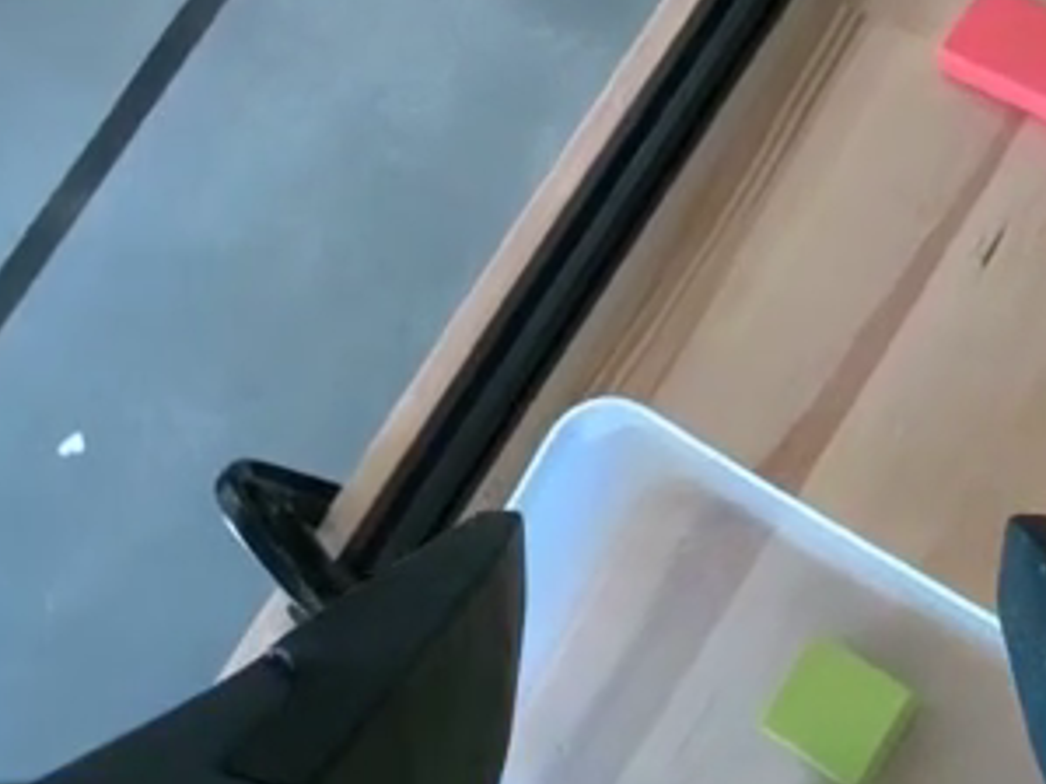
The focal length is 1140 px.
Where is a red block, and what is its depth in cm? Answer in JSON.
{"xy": [1033, 54], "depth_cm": 35.2}
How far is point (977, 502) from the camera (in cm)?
33.4
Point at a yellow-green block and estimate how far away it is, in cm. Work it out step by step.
Position in the image: (837, 712)
Endpoints: (788, 678), (890, 746)
Apparent size = sqrt((890 - 788)^2 + (746 - 678)^2) = 123 px
Physical size ≈ 3.1 cm
Depth = focal length * physical size / apparent size = 1140 * 3.1 / 123 = 28.7 cm
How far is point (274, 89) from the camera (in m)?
1.636
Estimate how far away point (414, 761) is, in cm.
7.2
